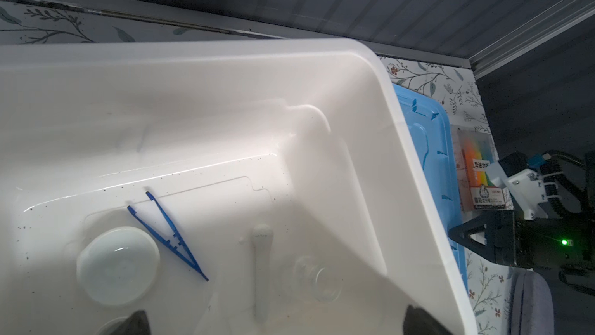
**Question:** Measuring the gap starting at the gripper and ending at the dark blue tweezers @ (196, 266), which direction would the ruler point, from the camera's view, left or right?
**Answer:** Left.

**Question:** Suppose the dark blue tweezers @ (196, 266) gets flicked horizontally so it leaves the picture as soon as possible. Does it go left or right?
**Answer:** Left.

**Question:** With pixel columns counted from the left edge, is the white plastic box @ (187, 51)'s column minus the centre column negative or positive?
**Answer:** Negative.

